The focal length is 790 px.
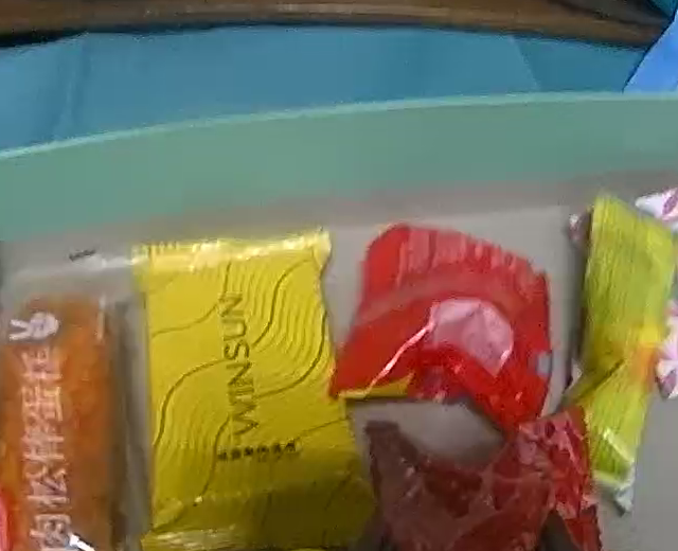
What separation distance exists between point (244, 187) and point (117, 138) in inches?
1.96

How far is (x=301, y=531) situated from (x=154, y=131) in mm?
139

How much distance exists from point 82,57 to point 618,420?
0.313 metres

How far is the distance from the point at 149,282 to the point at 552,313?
5.61 inches

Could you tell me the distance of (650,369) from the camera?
0.761ft

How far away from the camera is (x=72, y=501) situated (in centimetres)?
20.1

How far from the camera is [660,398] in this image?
0.842ft

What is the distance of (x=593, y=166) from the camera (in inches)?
11.86

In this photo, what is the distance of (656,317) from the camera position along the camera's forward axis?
0.793ft

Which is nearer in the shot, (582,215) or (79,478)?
(79,478)

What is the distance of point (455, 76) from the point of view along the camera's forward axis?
1.225ft

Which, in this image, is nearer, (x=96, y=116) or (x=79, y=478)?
(x=79, y=478)

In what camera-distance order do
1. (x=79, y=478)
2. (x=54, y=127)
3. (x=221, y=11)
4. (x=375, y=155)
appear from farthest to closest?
(x=221, y=11), (x=54, y=127), (x=375, y=155), (x=79, y=478)

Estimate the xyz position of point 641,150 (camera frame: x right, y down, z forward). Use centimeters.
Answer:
(12.1, -5.2, 30.0)

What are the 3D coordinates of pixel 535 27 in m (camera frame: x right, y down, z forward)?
(0.101, -0.134, 0.397)

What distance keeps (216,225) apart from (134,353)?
0.063 meters

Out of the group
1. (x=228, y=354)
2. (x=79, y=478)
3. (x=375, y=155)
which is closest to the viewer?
(x=79, y=478)

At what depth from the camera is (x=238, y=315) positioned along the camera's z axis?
0.252m

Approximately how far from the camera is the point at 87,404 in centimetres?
22.2

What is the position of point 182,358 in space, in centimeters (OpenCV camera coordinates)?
(-4.9, 2.5, 24.0)

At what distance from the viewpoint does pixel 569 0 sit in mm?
412

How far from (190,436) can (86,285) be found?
0.069m

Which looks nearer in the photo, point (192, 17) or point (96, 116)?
point (96, 116)
